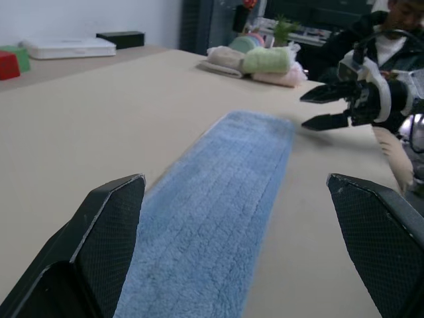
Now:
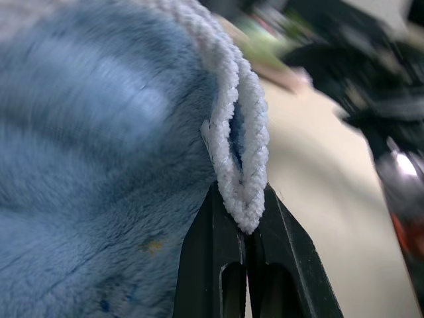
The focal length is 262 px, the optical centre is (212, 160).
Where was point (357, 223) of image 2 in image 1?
[361, 163]
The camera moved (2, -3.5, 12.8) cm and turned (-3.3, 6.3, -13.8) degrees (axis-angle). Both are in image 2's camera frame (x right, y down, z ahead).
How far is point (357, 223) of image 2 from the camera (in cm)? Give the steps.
Match in image 1: (361, 163)
Lens distortion: small
With the camera's turn undone = (361, 163) rotated by (3.3, -6.3, 13.8) degrees = (322, 178)
Parallax in y = 178 - 223 = -45 px
Pixels from centre = 178 - 160 = 18 px
Depth = (focal length · move down - pixels from centre · move ahead) / parallax = (262 · (-3.5) - 18 · 12.8) / (-45) = (-917 - 230.4) / (-45) = -1147.4 / (-45) = 25.5 cm
